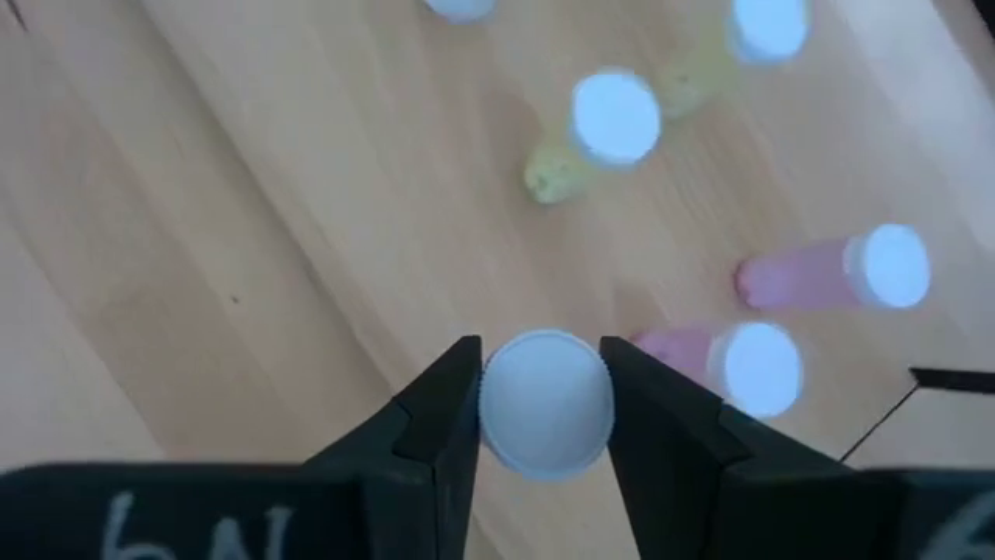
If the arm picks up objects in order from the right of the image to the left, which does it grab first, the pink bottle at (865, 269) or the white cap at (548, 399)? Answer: The pink bottle
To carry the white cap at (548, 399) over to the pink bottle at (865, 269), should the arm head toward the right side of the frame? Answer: Yes
